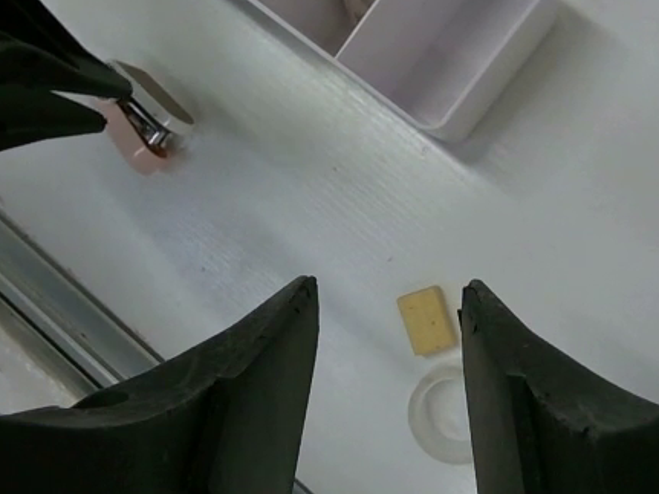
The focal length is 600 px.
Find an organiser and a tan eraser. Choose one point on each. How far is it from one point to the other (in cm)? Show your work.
Organiser: at (467, 8), depth ≈ 32.1 cm
Tan eraser: at (422, 309), depth ≈ 31.8 cm
Offset across the image ≈ 16.2 cm
Depth offset = 32.1 - 31.8 = 0.3 cm
Total distance = √(offset across the image² + depth offset²) = √(16.2² + 0.3²) = 16.2 cm
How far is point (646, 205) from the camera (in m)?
0.304
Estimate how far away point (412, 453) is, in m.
0.331
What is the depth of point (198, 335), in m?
0.361
